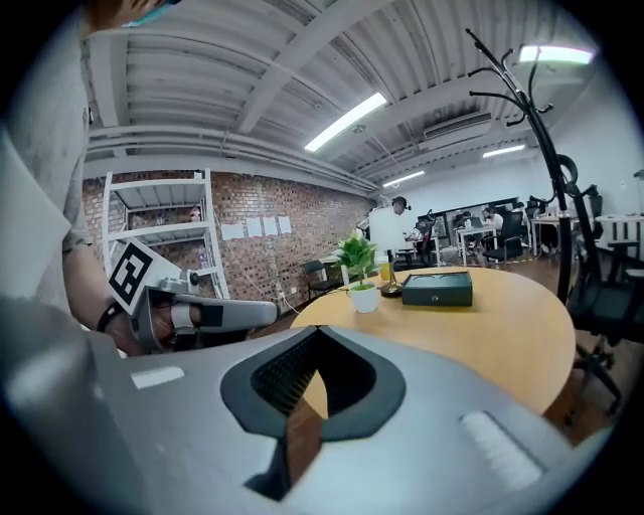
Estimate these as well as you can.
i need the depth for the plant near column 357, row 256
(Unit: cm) The distance between the lens and the plant near column 357, row 256 is 54.5 centimeters.
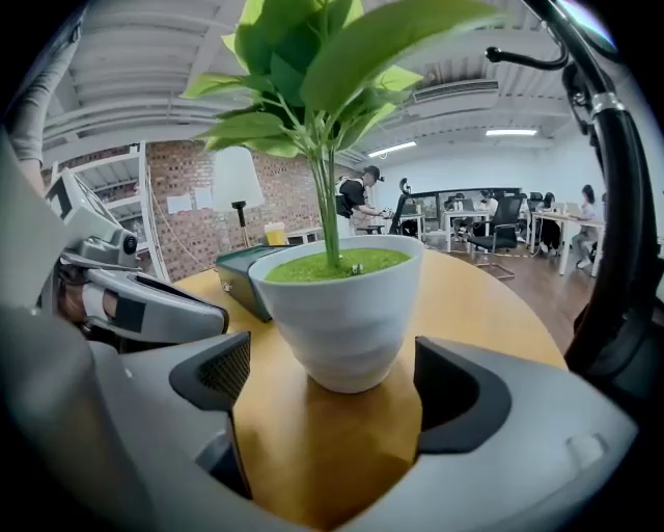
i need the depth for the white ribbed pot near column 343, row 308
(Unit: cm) The distance between the lens and the white ribbed pot near column 343, row 308 is 6.0 centimeters.
